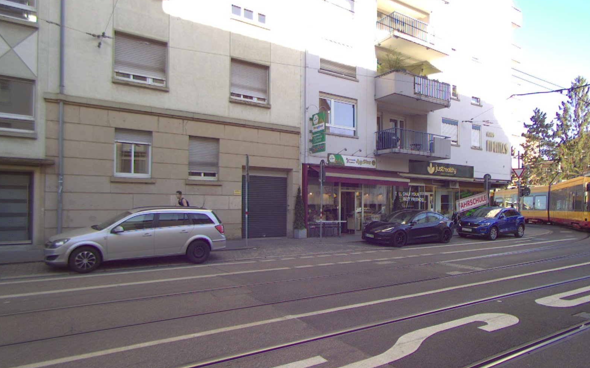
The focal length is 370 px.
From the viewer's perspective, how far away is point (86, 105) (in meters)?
12.6

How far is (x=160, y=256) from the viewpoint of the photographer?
10.9 m

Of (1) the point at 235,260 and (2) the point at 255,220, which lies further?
(2) the point at 255,220

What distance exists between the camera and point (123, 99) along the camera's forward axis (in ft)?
43.4

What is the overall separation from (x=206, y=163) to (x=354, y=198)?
8.00m

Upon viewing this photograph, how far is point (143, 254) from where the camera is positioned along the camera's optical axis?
9.74 meters

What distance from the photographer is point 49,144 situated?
12.1m

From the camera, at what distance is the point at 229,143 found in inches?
593

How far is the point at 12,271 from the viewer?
8.69 metres

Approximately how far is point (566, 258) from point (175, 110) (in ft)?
43.8

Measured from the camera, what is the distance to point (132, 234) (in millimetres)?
9572

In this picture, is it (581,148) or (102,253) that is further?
(581,148)

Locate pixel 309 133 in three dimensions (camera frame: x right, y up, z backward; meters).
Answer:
(0.71, 2.22, -17.08)

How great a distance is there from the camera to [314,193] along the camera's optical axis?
1803cm

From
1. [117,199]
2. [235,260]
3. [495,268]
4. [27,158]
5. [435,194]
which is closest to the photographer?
[495,268]

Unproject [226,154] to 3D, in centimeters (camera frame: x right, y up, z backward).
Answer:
(-272, 113, -1498)

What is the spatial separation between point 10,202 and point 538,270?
1489cm

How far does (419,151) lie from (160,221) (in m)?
13.5

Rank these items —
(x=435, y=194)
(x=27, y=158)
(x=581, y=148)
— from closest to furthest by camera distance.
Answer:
(x=27, y=158)
(x=435, y=194)
(x=581, y=148)

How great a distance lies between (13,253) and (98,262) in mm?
2813

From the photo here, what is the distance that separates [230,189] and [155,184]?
2828mm

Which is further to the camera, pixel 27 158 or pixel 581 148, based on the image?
pixel 581 148

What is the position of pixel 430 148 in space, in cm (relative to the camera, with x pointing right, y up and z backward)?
(720, 180, -1920)
